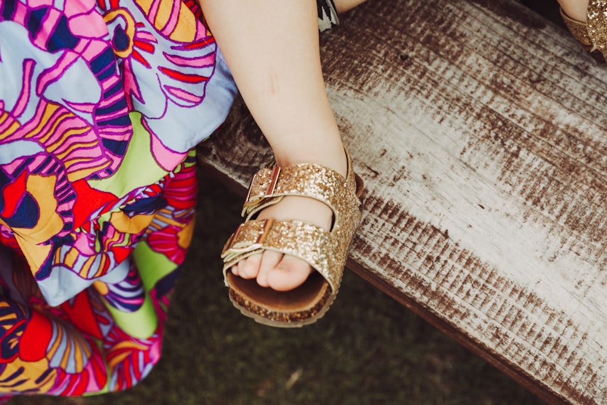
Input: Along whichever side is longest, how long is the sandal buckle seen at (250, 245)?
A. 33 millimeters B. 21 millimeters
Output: A. 33 millimeters
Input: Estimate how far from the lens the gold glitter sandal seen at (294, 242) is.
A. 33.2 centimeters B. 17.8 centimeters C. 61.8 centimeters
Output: A. 33.2 centimeters
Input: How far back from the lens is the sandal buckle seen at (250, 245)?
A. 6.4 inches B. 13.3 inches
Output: B. 13.3 inches
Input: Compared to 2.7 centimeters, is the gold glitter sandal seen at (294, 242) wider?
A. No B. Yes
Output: B. Yes
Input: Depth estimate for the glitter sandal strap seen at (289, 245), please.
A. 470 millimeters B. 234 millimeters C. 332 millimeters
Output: C. 332 millimeters
